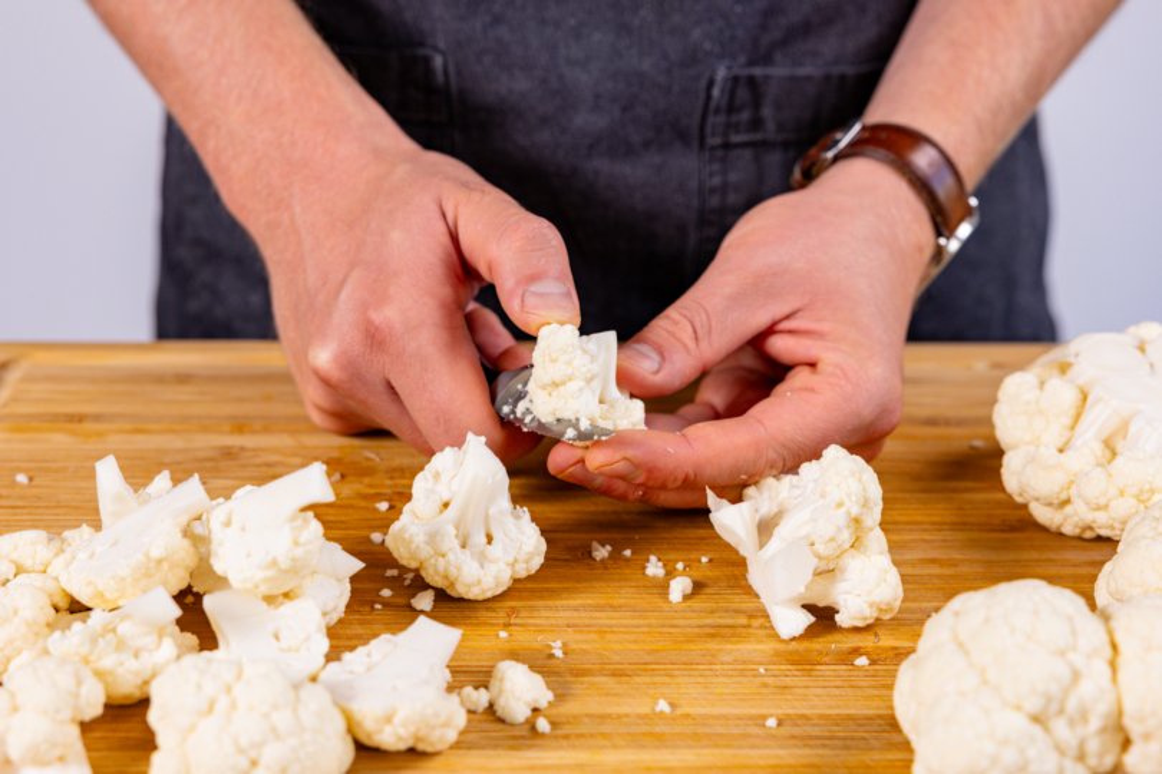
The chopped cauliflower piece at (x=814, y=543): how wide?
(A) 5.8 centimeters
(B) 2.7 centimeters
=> A
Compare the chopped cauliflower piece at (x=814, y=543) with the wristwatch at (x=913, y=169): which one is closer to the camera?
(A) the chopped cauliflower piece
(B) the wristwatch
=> A
